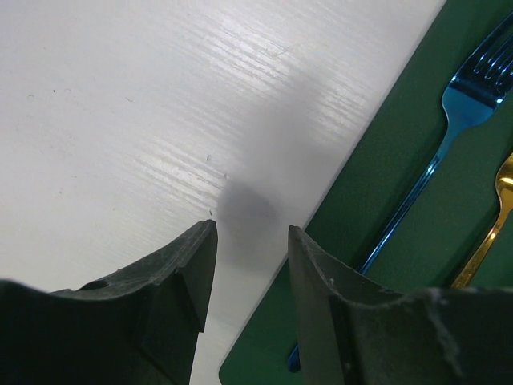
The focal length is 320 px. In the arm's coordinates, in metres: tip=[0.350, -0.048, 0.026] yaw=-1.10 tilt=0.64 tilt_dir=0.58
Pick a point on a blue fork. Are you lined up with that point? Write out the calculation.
Blue fork: pixel (482, 83)
Going straight down, the gripper lands at: (254, 219)
Error right in the picture: about 0.098 m
Error up in the picture: about 0.065 m
Picture right, in the arm's axes = (cos(yaw), sin(yaw)) = (cos(-1.10), sin(-1.10)) = (0.454, -0.891)
Picture up, in the arm's axes = (-sin(yaw), cos(yaw)) = (0.891, 0.454)
Move = error right * picture right + error up * picture up = 0.098 * (0.454, -0.891) + 0.065 * (0.891, 0.454) = (0.102, -0.058) m
Goal = tip + move = (0.350, -0.048) + (0.102, -0.058) = (0.452, -0.106) m
Distance to move = sqrt(0.102^2 + (-0.058)^2) = 0.117 m
Lined up (within 0.02 m)? 0.117 >= 0.02, so no
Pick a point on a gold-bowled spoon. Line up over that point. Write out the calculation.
Gold-bowled spoon: pixel (470, 265)
Going straight down, the gripper lands at: (254, 219)
Error right in the picture: about 0.109 m
Error up in the picture: about -0.020 m
Picture right, in the arm's axes = (cos(yaw), sin(yaw)) = (cos(-1.10), sin(-1.10)) = (0.454, -0.891)
Picture up, in the arm's axes = (-sin(yaw), cos(yaw)) = (0.891, 0.454)
Move = error right * picture right + error up * picture up = 0.109 * (0.454, -0.891) + (-0.020) * (0.891, 0.454) = (0.032, -0.106) m
Goal = tip + move = (0.350, -0.048) + (0.032, -0.106) = (0.382, -0.154) m
Distance to move = sqrt(0.032^2 + (-0.106)^2) = 0.111 m
Lined up before the move (within 0.02 m)? 0.111 >= 0.02, so no
